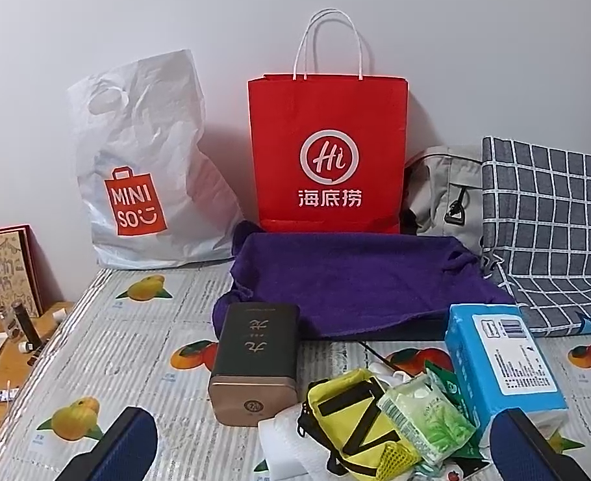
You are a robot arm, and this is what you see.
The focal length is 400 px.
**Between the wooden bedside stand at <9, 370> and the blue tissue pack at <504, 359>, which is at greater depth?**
wooden bedside stand

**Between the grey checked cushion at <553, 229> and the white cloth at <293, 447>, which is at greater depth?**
grey checked cushion

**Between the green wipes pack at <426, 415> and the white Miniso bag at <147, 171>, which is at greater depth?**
white Miniso bag

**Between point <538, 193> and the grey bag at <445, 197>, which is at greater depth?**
grey bag at <445, 197>

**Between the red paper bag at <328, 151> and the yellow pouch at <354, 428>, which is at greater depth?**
red paper bag

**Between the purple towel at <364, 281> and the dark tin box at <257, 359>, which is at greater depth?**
purple towel

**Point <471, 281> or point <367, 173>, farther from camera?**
point <367, 173>

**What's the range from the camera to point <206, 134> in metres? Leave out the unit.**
0.685

